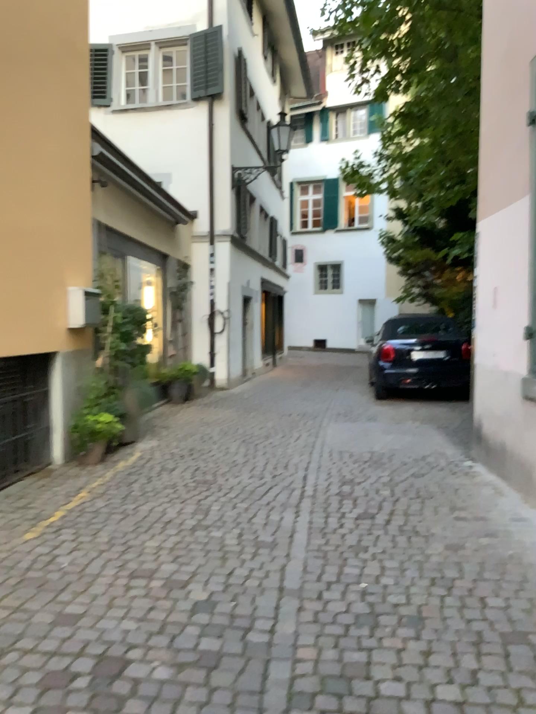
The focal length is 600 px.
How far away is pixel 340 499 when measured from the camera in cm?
424

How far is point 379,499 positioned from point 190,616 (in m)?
2.00

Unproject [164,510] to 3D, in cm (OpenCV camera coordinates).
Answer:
(-67, 106, 394)

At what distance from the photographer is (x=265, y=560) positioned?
3.17 m

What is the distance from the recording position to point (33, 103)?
175 inches

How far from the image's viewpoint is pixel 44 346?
468cm

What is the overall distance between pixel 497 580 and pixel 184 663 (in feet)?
5.21

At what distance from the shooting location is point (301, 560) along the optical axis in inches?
125

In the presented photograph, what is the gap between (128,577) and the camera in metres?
2.94

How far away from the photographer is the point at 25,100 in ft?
14.2

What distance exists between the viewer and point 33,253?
4.50 m

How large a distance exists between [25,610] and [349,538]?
177cm

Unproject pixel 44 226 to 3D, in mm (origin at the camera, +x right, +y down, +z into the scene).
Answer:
(-1730, -960, 4656)

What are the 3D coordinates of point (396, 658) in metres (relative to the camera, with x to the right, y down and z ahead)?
(0.49, 1.17, 2.26)

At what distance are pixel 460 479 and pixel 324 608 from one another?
7.70ft

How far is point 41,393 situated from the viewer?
4.77 m

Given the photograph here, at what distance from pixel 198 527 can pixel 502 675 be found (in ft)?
6.42
